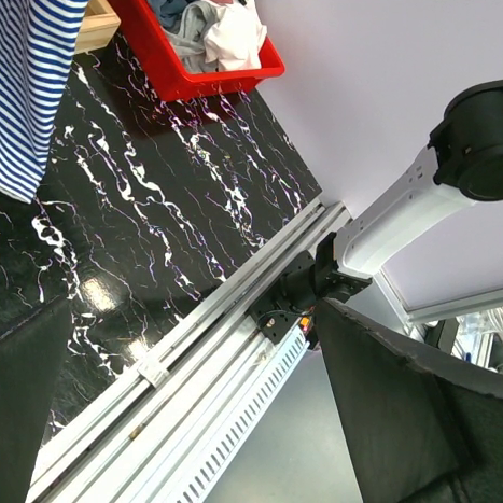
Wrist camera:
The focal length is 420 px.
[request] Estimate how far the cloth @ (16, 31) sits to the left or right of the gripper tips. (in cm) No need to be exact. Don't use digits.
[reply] left sixteen centimetres
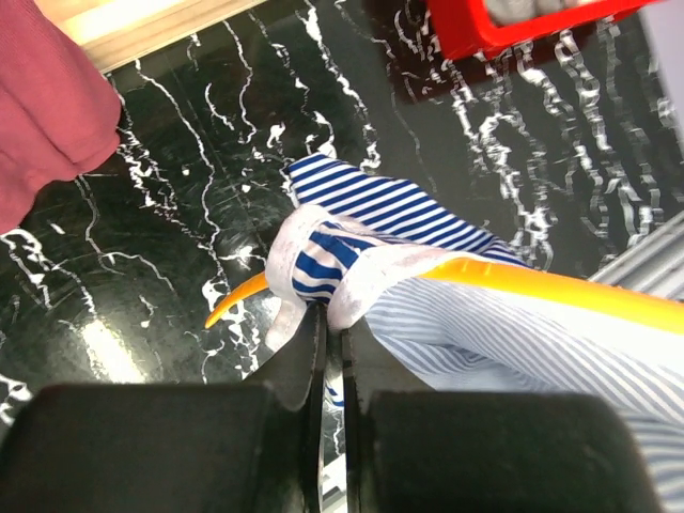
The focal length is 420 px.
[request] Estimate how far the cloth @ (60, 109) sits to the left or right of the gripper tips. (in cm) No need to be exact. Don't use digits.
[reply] left eighteen centimetres
